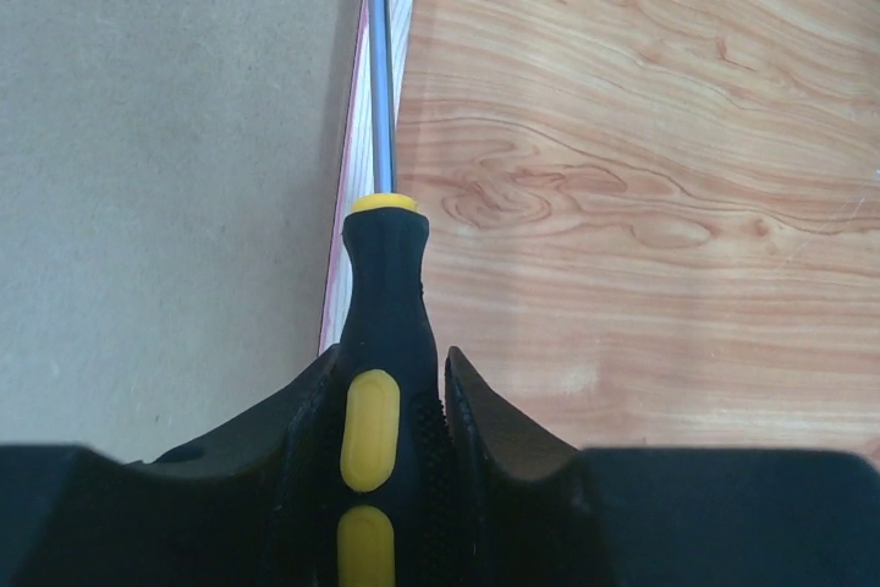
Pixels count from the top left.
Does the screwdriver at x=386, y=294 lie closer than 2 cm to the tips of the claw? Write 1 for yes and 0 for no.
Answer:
0
